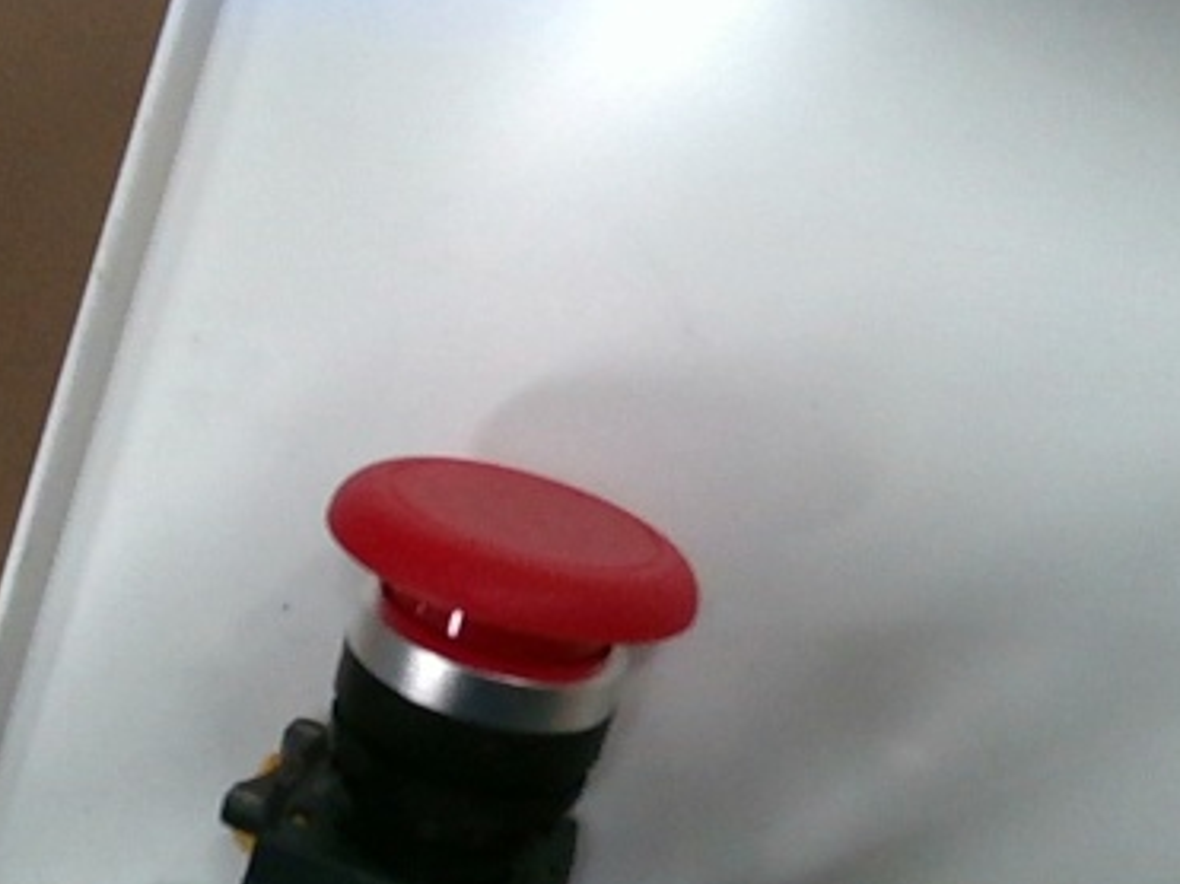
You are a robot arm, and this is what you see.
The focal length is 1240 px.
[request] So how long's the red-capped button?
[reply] 1.6 inches
